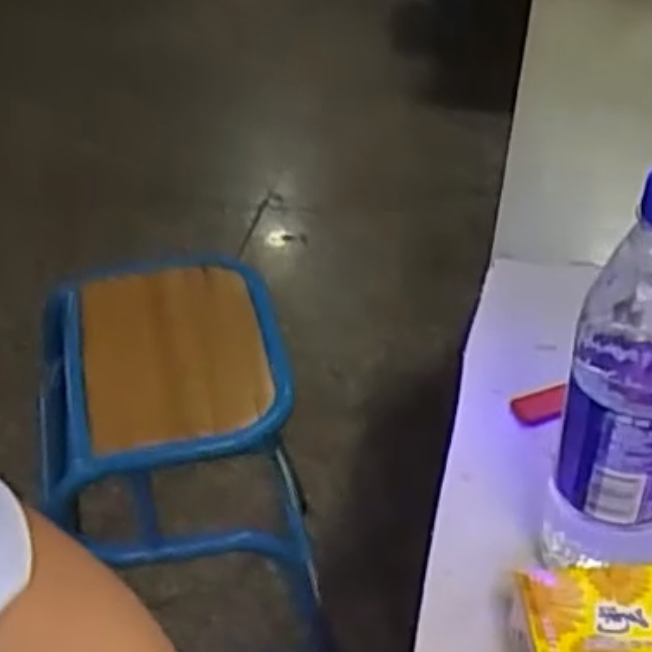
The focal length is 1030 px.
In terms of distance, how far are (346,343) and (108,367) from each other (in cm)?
70.9

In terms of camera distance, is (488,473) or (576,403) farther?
(488,473)

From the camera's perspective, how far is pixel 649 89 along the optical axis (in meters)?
1.19

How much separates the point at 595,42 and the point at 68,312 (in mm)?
701

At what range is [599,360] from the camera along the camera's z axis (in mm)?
480

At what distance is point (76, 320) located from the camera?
121.8 centimetres

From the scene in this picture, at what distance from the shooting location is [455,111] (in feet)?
8.36

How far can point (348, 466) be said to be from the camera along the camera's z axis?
172.0 centimetres

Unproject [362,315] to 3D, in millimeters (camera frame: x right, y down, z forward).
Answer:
(69, -18, 1933)

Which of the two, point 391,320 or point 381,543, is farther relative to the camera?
point 391,320

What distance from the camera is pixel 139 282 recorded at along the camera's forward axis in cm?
120.0

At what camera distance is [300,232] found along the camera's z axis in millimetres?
2192

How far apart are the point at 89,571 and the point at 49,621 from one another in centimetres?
2.1

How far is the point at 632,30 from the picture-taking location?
1.22m

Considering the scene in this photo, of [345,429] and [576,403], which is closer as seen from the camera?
[576,403]

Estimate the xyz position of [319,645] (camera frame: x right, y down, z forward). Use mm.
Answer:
(-8, 368, 1163)

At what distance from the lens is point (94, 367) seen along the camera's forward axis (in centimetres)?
120.4

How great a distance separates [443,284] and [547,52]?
0.80m

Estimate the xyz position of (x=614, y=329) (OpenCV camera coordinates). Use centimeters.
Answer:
(13.4, 0.2, 47.0)

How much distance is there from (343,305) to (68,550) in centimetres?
159.2

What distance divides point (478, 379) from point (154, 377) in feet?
2.00

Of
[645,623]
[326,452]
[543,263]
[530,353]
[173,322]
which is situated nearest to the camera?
[645,623]

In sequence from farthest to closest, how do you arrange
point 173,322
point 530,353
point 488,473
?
point 173,322
point 530,353
point 488,473
